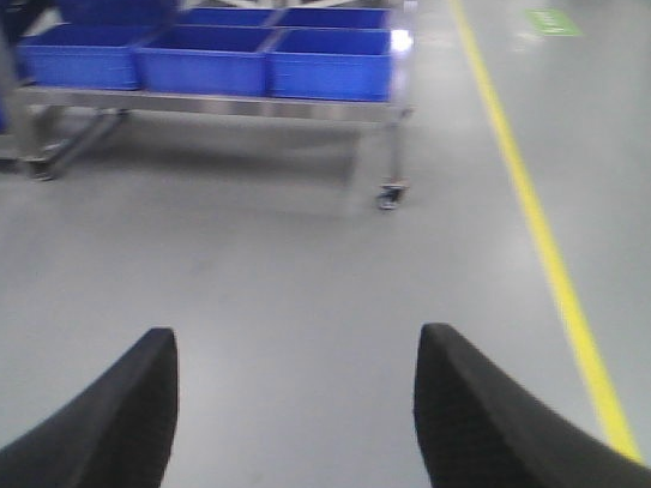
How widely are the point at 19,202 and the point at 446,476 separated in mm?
2378

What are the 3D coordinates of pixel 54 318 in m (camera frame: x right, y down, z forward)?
(-0.757, 0.208, 1.645)

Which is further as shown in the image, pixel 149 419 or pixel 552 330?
pixel 552 330

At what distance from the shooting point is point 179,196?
7.218 ft

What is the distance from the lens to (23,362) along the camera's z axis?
4.933 ft

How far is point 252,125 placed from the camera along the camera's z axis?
272.5 cm

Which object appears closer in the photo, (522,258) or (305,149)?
(522,258)

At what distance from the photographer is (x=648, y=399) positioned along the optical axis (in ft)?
4.601

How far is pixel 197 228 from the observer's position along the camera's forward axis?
2.014m

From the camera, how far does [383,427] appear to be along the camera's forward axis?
4.381ft

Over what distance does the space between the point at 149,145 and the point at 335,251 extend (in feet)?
3.785

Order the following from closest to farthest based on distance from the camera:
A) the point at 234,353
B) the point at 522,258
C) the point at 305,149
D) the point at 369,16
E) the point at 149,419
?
1. the point at 149,419
2. the point at 234,353
3. the point at 522,258
4. the point at 369,16
5. the point at 305,149

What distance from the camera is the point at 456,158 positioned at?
2.434 metres

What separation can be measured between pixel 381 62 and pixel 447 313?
0.817 meters

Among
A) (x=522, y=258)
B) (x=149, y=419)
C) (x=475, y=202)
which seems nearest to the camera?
(x=149, y=419)

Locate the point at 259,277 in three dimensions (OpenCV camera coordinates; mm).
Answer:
(-199, 101, 1783)

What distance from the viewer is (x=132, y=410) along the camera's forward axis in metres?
0.104

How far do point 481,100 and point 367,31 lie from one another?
1049mm

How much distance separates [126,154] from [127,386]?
8.449 feet

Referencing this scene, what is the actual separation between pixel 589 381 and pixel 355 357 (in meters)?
0.549

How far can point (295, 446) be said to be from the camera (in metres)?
1.296

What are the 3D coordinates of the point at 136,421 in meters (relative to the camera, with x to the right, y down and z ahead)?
(-0.034, 0.031, 0.106)

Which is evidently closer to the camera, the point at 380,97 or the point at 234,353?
the point at 234,353
